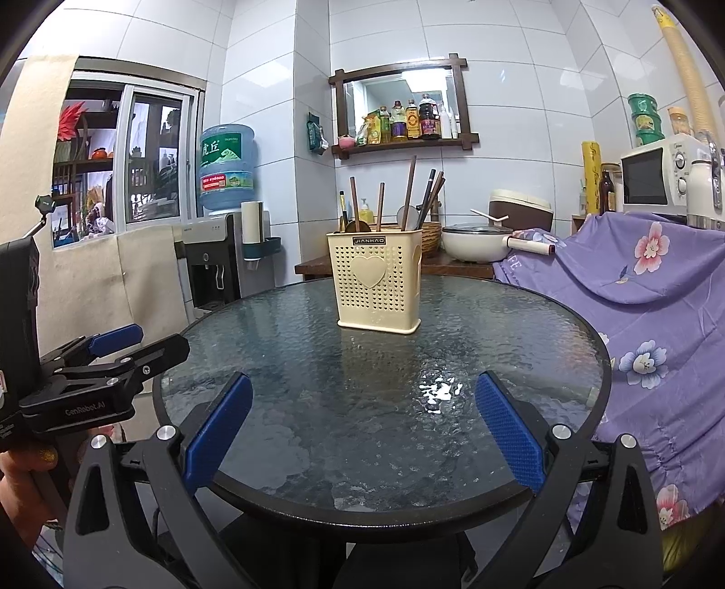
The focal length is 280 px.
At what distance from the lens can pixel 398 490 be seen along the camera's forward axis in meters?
0.158

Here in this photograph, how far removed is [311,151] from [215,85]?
2.510ft

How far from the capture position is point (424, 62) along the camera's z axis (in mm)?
1073

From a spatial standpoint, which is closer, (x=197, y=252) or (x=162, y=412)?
(x=162, y=412)

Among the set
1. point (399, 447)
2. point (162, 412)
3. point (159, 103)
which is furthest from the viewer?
point (159, 103)

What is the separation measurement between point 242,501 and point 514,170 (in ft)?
4.966

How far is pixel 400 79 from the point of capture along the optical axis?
1.195 metres

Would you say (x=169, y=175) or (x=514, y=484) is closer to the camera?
(x=514, y=484)

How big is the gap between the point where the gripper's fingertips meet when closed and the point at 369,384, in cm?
18.4

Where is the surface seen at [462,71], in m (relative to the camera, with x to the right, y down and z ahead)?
(0.538, -1.177, 1.062)

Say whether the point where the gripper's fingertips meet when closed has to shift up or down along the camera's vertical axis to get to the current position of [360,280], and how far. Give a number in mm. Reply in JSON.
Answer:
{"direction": "up", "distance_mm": 54}

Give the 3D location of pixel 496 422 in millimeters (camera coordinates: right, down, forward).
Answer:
(51, 50, 89)

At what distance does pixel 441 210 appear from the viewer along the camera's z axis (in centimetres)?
133.5

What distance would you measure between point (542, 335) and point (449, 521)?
34.2cm

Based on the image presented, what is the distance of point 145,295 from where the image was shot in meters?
0.913

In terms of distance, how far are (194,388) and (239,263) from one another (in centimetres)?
85.1

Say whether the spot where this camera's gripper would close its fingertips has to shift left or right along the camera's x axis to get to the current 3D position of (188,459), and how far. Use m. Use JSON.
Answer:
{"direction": "left", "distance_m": 0.051}

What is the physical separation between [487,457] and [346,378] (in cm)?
18.4

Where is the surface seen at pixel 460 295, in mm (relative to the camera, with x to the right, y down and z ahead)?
(225, 7, 608)

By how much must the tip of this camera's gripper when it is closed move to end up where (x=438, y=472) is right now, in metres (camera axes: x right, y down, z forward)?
(0.056, 0.097, 0.041)

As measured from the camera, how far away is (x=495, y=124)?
3.624ft

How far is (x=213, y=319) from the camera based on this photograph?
21.06 inches

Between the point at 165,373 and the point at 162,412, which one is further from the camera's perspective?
the point at 165,373

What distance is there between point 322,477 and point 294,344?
0.255 metres

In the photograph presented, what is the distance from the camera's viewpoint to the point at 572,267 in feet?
2.259

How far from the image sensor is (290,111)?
1041mm

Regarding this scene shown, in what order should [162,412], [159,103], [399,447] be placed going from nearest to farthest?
1. [399,447]
2. [162,412]
3. [159,103]
